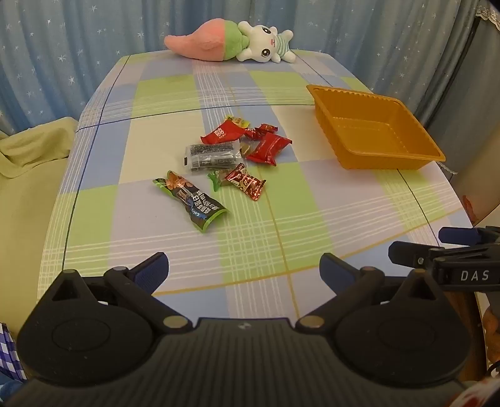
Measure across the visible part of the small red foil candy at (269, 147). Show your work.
Real size ≈ 5.5 cm
Endpoints: (259, 163), (278, 135)
Apparent size = √((278 - 259)² + (163 - 135)²) = 34 px
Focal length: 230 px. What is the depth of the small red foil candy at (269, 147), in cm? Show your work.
Depth = focal length × real size / apparent size = 230 × 5.5 / 34 = 37.2 cm
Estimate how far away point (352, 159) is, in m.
0.35
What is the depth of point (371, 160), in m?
0.35
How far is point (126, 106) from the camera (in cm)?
44.9
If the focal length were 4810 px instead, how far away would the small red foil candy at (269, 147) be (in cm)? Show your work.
Depth = focal length × real size / apparent size = 4810 × 5.5 / 34 = 778.1 cm
